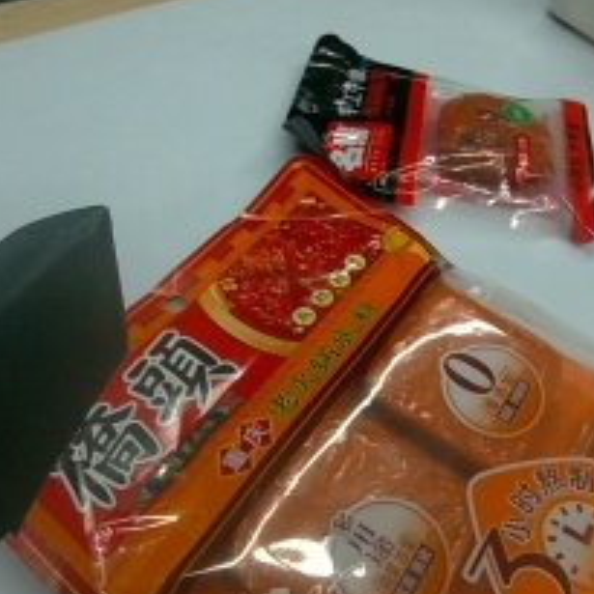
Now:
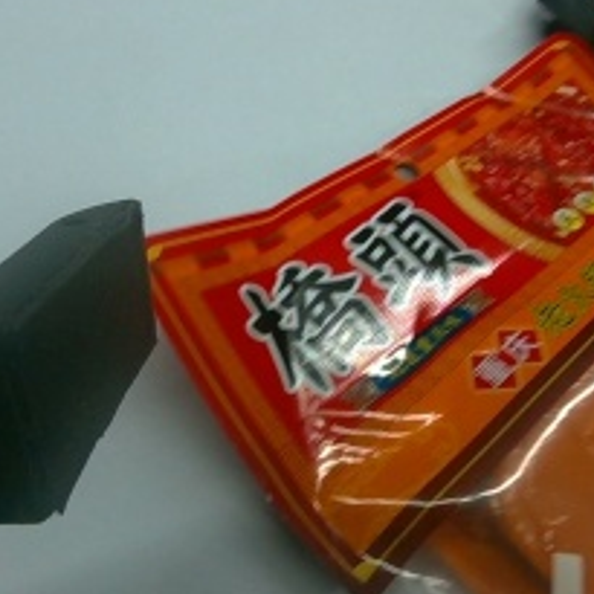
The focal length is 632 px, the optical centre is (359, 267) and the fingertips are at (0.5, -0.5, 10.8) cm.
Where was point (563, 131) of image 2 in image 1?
[304, 238]
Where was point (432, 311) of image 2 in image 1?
[193, 419]
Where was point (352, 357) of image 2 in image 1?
[129, 472]
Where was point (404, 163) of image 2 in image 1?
[173, 296]
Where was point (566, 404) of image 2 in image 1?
[287, 474]
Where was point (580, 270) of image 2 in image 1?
[310, 359]
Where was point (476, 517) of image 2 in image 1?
[217, 577]
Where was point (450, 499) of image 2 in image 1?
[196, 571]
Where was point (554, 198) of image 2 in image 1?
[294, 300]
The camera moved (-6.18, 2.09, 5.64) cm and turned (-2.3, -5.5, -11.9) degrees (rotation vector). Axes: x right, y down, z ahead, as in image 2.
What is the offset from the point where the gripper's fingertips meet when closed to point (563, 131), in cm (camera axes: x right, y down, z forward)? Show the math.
Same point in image 1: (304, 238)
Lens distortion: small
Corrected for the turn = (304, 238) rotated by (2.3, 5.5, 11.9) degrees = (374, 208)
Parallax in x = 374 - 563 = -189 px
Pixels from centre = 374 - 359 = 15 px
Depth = (focal length * move right - pixels from centre * move ahead) / parallax = (632 * (-6.18) - 15 * 5.64) / (-189) = (-3905.76 - 84.6) / (-189) = -3990.36 / (-189) = 21.1 cm
Right of the camera = (x - centre x) * depth / focal length = (563 - 359) * 21.1 / 632 = 6.8 cm
Down from the camera = (y - centre y) * depth / focal length = (131 - 267) * 21.1 / 632 = -4.5 cm
From the fingertips = (right, down, depth) - fingertips = (6.8, -4.5, 21.1) - (0.5, -0.5, 10.8) = (6.3, -4.0, 10.3) cm
Would the fingertips close on that exact spot? no
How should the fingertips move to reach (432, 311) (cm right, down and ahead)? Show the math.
Same point in image 1: (193, 419)
Lens distortion: small
Corrected for the turn = (193, 419) rotated by (2.3, 5.5, 11.9) degrees = (233, 359)
Parallax in x = 233 - 432 = -199 px
Pixels from centre = 233 - 359 = -126 px
Depth = (focal length * move right - pixels from centre * move ahead) / parallax = (632 * (-6.18) - (-126) * 5.64) / (-199) = (-3905.76 - (-710.64)) / (-199) = -3195.12 / (-199) = 16.1 cm
Right of the camera = (x - centre x) * depth / focal length = (432 - 359) * 16.1 / 632 = 1.9 cm
Down from the camera = (y - centre y) * depth / focal length = (311 - 267) * 16.1 / 632 = 1.1 cm
From the fingertips = (right, down, depth) - fingertips = (1.9, 1.1, 16.1) - (0.5, -0.5, 10.8) = (1.4, 1.6, 5.3) cm
Would the fingertips close on that exact spot? no
